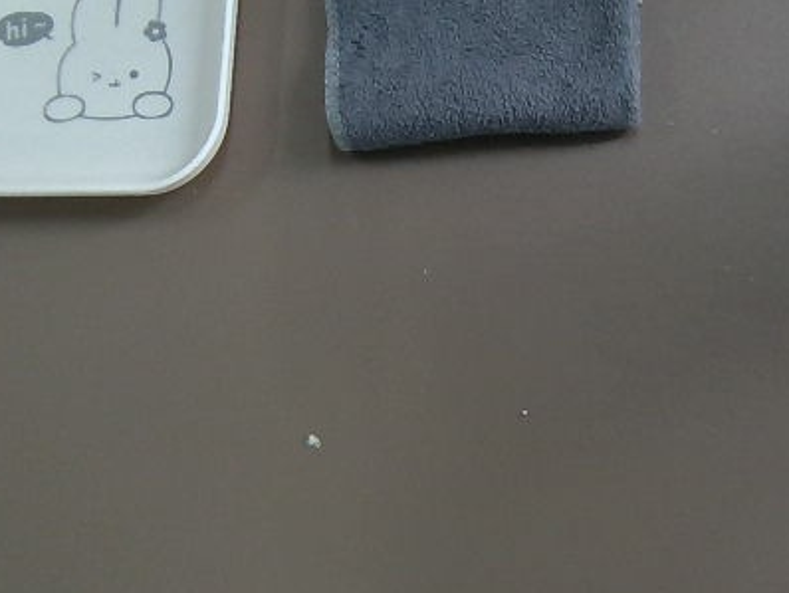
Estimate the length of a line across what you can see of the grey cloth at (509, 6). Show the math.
Physical size ≈ 12.5 cm
Opposite edges: (328, 10), (637, 4)
Size in the image = √((637 − 328)² + (10 − 4)²) = 309 px
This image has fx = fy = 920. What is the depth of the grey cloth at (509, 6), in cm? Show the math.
Depth = focal length × physical size / size in the image = 920 × 12.5 / 309 = 37.2 cm
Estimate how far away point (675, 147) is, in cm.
35.2
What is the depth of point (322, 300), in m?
0.366
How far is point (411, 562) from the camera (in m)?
0.346
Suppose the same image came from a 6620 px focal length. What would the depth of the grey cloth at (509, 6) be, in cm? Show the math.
Depth = focal length × physical size / size in the image = 6620 × 12.5 / 309 = 267.8 cm
